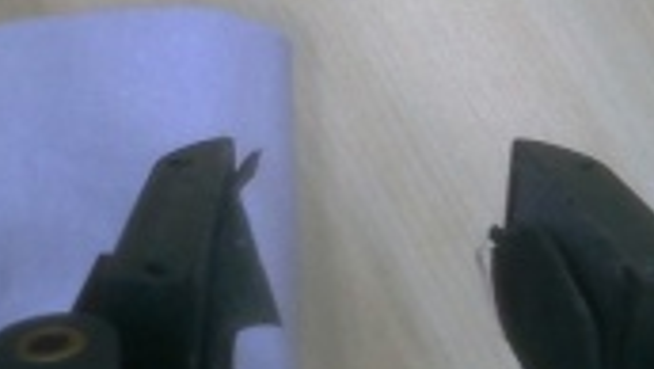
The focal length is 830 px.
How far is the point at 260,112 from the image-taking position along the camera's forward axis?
0.154 meters

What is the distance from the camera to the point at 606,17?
0.545 ft

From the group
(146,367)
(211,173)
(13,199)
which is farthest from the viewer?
(13,199)

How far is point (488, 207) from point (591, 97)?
0.030 meters

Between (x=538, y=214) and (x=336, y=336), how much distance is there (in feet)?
0.241

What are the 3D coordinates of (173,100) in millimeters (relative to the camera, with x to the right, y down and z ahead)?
(-28, -15, 150)

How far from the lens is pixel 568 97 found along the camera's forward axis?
16.3 cm

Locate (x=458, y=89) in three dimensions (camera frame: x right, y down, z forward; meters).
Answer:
(0.026, -0.019, 0.164)

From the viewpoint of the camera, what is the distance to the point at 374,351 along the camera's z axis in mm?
156

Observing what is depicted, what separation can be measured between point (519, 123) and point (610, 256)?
9.0 cm

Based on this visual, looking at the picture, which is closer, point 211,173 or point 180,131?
point 211,173

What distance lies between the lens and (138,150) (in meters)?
0.149

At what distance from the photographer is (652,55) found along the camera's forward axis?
16.4cm

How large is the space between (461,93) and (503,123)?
1.0cm

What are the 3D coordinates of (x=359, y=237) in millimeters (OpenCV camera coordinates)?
(6, 10, 160)

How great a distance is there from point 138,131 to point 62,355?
0.288 feet

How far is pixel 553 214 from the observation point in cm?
8.7

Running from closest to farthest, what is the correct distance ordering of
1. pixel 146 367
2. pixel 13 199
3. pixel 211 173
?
1. pixel 146 367
2. pixel 211 173
3. pixel 13 199

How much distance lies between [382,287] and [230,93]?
1.82 inches

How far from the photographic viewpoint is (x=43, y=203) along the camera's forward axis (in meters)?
0.148

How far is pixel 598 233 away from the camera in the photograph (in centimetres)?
7.8

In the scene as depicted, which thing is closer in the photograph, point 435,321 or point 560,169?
point 560,169

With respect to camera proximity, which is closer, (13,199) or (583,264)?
(583,264)
